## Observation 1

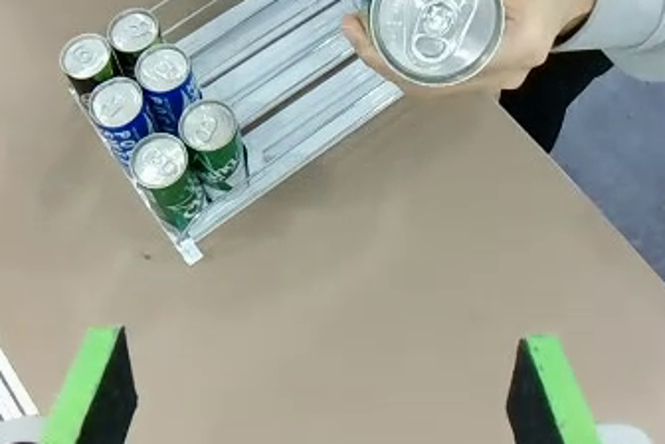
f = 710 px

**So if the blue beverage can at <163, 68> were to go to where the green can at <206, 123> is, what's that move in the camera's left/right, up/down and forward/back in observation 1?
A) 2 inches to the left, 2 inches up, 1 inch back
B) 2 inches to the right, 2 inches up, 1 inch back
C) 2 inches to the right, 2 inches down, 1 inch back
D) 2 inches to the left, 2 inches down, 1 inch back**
C) 2 inches to the right, 2 inches down, 1 inch back

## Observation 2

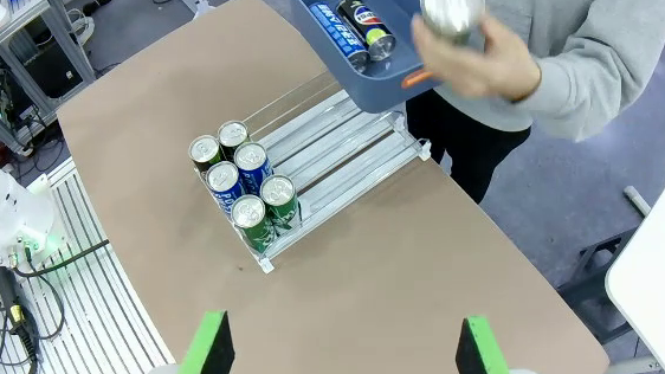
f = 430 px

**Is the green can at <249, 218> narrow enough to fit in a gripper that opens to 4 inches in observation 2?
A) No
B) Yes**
B) Yes

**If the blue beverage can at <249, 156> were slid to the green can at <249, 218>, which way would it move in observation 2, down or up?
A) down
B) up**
A) down

